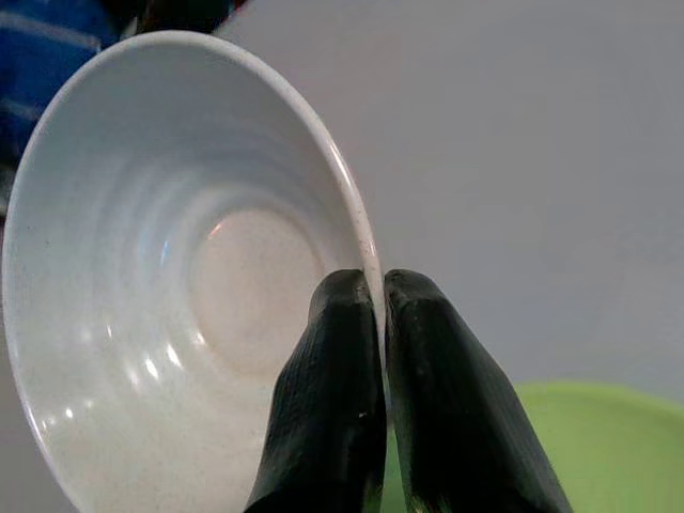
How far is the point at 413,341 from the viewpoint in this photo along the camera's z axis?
0.231ft

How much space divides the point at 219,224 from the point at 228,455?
8.2cm

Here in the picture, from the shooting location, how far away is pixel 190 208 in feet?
0.53

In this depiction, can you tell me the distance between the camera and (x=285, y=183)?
0.14m

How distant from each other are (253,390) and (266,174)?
77mm

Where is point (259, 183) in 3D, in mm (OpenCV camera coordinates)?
(-28, -23, 143)

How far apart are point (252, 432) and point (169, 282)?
66mm

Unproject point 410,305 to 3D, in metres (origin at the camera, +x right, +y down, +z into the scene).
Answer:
(0.012, 0.009, 0.077)

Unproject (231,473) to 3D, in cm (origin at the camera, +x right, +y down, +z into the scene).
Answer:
(-3.9, 7.6, 14.9)

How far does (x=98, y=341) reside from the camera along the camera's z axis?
171 mm

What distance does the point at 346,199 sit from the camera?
0.09 metres

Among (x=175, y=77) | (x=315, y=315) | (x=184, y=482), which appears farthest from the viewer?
(x=184, y=482)

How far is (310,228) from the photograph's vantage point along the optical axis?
0.449 ft

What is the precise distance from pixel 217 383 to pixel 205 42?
119 mm

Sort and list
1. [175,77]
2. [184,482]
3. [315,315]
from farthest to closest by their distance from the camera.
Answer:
[184,482]
[175,77]
[315,315]

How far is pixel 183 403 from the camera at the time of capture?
16.5cm

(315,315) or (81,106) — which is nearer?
(315,315)

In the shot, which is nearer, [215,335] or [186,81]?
[186,81]

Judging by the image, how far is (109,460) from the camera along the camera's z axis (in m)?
0.16

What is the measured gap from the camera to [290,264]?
144 mm

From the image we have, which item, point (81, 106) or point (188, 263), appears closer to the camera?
point (81, 106)

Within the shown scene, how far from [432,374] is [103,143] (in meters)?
0.13

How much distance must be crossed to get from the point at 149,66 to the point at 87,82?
2.2cm
